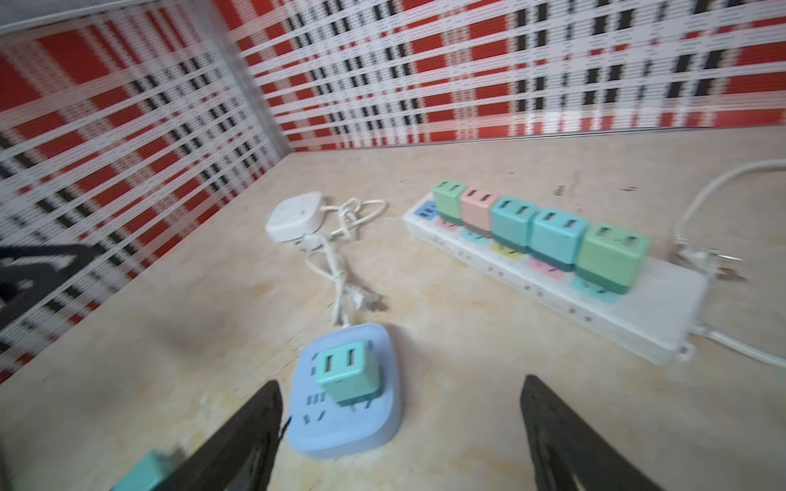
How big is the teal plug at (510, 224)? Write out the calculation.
True size ≈ 4.9 cm
Edge pixels: (505, 246), (517, 199)
Size in the image = √((517 - 505)² + (246 - 199)²) = 49 px
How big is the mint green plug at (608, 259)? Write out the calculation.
True size ≈ 4.8 cm
Edge pixels: (599, 285), (622, 227)
Size in the image = √((622 - 599)² + (285 - 227)²) = 62 px
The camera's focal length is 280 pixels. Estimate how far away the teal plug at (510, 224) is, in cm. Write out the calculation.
Distance from the camera = focal length · true size / size in the image = 280 · 4.9 / 49 = 28.0 cm
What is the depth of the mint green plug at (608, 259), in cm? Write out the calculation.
Distance from the camera = focal length · true size / size in the image = 280 · 4.8 / 62 = 21.7 cm
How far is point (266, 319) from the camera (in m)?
0.373
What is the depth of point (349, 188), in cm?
57.1
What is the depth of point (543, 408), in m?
0.086
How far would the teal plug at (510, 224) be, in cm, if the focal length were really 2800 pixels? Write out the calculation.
Distance from the camera = focal length · true size / size in the image = 2800 · 4.9 / 49 = 280.0 cm
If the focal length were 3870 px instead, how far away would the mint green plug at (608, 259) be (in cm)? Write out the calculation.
Distance from the camera = focal length · true size / size in the image = 3870 · 4.8 / 62 = 299.6 cm
